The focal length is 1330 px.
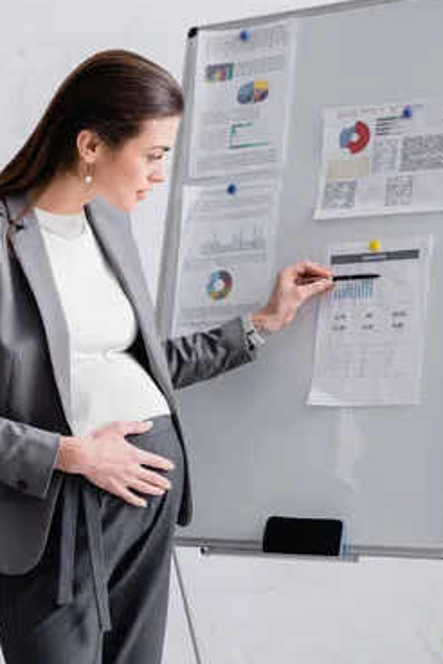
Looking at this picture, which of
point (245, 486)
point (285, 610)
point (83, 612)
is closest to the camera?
point (83, 612)

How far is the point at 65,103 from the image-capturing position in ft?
6.97

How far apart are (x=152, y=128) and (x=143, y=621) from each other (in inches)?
31.0

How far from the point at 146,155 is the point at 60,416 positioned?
1.45 feet

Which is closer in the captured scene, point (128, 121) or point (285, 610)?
point (128, 121)

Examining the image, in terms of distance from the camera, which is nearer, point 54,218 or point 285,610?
point 54,218

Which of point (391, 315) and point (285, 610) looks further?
point (285, 610)

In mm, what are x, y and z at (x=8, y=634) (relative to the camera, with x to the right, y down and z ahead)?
(-333, 471, 2050)

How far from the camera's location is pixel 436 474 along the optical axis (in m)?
2.22

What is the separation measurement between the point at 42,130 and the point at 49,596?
74 cm

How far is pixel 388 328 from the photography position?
7.58 ft

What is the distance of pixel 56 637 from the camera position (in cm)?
201

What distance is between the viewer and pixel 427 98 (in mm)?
2367

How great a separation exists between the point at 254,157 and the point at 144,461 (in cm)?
72

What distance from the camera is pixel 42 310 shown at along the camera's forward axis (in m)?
2.05

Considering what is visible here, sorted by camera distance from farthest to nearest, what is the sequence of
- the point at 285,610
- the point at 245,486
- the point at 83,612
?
the point at 285,610 → the point at 245,486 → the point at 83,612

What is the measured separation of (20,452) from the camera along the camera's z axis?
6.47ft

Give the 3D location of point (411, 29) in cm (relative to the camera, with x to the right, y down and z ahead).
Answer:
(33, -53, 240)

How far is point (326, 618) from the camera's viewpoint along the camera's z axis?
127 inches

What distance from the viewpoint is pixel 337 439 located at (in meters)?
2.34

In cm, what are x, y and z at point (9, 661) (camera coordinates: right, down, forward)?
(-33, 52, 206)

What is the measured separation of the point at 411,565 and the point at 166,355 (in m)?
1.14

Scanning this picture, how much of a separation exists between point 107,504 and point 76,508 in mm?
55
